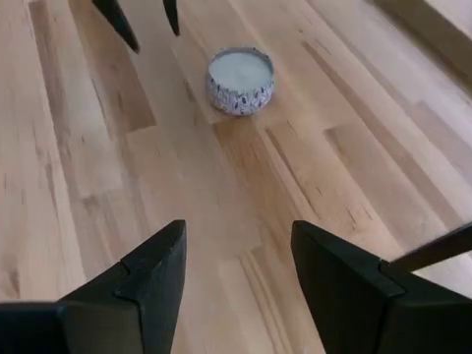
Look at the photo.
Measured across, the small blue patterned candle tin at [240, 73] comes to 5.8 cm.
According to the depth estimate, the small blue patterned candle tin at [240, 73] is 28.4 cm from the camera.
